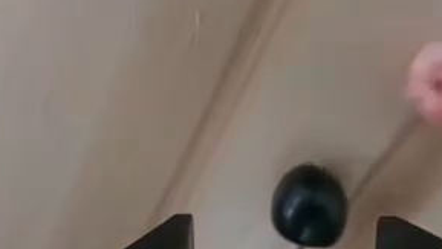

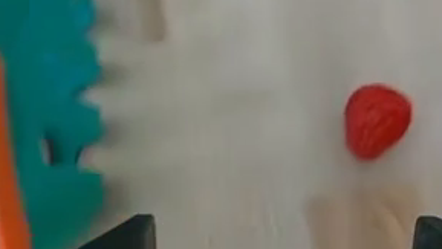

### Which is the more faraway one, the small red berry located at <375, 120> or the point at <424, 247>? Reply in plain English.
The small red berry located at <375, 120>, I'd say.

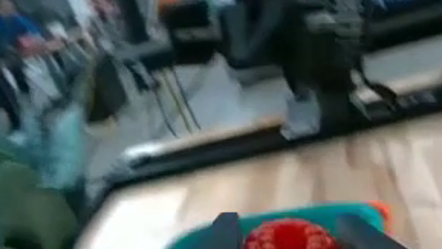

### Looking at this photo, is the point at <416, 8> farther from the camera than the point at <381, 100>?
Yes.

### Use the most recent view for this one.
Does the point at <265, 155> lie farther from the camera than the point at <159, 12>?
Yes.

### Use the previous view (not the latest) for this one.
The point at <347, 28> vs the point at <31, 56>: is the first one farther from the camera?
Yes.

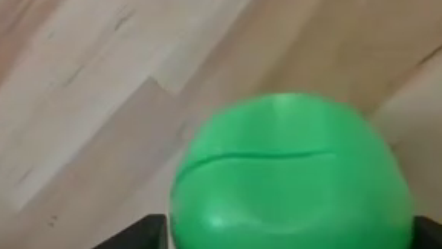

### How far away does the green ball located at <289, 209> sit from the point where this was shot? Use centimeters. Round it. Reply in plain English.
The depth is 9 centimeters.

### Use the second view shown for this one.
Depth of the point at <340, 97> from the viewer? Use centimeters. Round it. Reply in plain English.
Somewhere near 20 centimeters.

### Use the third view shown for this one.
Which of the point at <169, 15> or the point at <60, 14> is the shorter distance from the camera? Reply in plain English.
Closer: the point at <169, 15>

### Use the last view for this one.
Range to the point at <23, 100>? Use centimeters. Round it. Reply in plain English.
I'd estimate 14 centimeters.

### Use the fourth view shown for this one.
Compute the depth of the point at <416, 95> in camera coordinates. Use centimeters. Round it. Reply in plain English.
Maybe 12 centimeters.

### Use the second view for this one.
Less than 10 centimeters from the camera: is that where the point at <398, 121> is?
No.

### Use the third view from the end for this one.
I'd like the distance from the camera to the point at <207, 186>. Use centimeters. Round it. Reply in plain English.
Maybe 21 centimeters.

